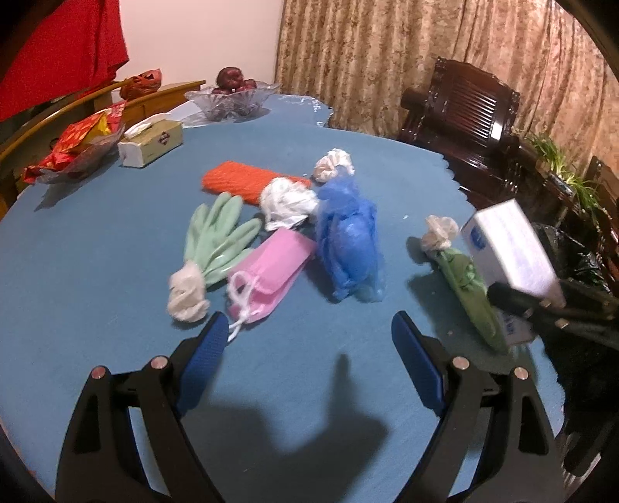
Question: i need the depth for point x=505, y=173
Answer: 37.3 inches

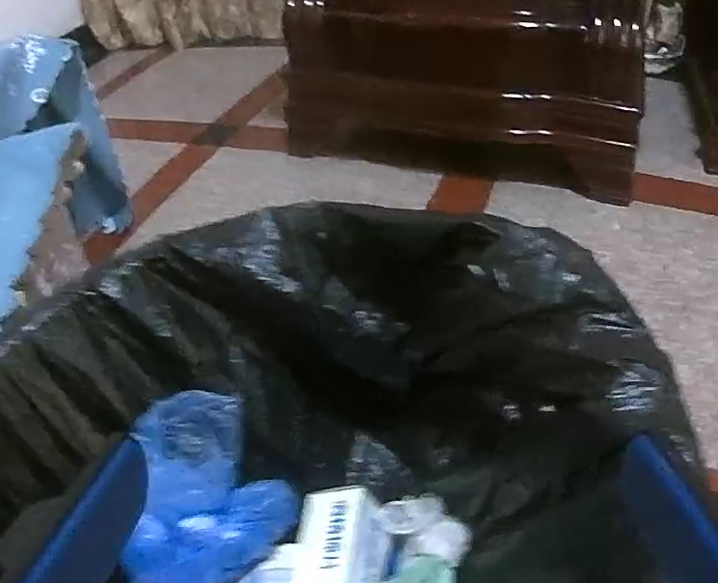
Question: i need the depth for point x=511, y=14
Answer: 42.3 inches

